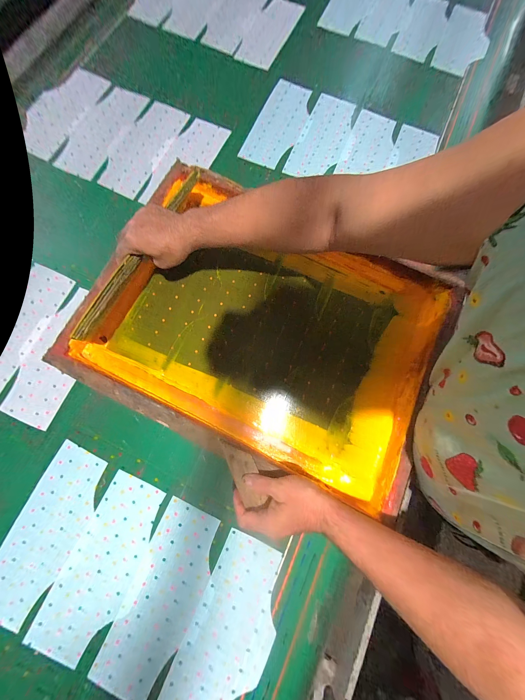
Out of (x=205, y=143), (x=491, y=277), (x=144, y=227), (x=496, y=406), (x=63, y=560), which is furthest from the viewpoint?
(x=205, y=143)

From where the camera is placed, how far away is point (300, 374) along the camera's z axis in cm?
45.2

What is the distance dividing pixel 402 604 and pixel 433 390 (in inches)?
10.71

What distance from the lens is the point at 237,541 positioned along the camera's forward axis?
396 millimetres

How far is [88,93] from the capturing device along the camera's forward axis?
0.59m

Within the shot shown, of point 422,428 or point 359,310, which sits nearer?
point 422,428

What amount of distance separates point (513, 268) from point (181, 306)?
19.17 inches

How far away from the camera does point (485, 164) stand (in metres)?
0.17

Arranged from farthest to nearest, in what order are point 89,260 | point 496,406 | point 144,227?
1. point 89,260
2. point 144,227
3. point 496,406

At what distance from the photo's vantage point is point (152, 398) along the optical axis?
1.350ft

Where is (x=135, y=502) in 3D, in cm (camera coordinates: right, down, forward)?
(-23.5, 28.2, 40.8)

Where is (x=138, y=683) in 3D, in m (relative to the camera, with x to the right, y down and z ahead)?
(-0.202, 0.545, 0.360)

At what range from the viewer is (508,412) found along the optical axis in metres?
0.22

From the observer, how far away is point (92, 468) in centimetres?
41.6

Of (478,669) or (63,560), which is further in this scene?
(63,560)

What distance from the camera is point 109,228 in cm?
51.4

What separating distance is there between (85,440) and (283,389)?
39.7 cm

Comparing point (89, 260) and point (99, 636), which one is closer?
point (99, 636)

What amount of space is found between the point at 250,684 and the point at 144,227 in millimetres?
758

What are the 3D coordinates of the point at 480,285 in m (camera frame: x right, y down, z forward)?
(0.206, -0.061, 0.208)

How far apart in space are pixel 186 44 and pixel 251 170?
495mm

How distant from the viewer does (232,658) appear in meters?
0.37

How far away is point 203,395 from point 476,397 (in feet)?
1.35
